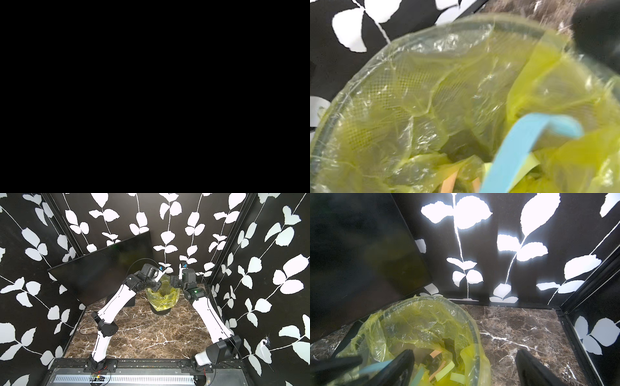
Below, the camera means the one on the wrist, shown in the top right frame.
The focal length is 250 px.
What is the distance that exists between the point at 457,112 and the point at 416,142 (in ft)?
0.20

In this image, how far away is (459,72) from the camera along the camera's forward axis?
0.795 ft

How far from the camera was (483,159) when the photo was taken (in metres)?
0.38

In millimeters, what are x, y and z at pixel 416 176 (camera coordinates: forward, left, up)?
(287, 57, -88)

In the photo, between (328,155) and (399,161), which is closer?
(328,155)

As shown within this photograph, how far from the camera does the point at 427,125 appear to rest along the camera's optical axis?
0.968 feet

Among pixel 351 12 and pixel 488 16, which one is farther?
pixel 351 12

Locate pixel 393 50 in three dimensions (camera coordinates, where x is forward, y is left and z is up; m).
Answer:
(0.209, 0.061, 0.037)

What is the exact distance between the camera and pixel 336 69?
45.1 centimetres

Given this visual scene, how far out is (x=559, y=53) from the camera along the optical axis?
0.19m

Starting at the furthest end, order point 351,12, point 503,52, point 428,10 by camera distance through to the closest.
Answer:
point 428,10 → point 351,12 → point 503,52

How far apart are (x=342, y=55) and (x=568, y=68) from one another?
1.293 ft

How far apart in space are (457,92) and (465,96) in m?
0.01

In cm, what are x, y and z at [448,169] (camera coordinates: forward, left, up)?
(33.1, 2.3, -9.1)

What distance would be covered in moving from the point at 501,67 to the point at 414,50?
81mm

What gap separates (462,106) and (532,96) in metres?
0.10

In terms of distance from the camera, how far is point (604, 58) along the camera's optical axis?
77mm

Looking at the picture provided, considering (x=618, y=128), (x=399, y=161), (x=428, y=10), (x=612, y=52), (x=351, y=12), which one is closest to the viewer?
(x=612, y=52)

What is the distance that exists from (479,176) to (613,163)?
0.24 meters

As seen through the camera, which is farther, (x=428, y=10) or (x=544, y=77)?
(x=428, y=10)

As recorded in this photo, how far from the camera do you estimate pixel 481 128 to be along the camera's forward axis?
32.7 cm

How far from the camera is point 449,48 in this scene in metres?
0.21

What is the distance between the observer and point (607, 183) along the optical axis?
161 millimetres
